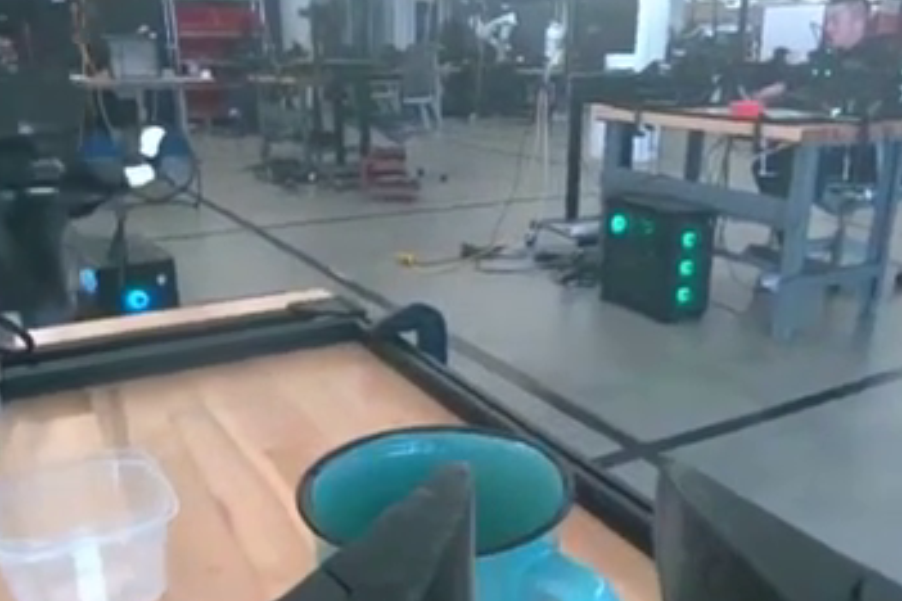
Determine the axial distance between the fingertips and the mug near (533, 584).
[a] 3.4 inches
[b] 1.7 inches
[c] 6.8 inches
[c] 6.8 inches

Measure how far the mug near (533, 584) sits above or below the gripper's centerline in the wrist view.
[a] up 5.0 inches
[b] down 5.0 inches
[b] down 5.0 inches

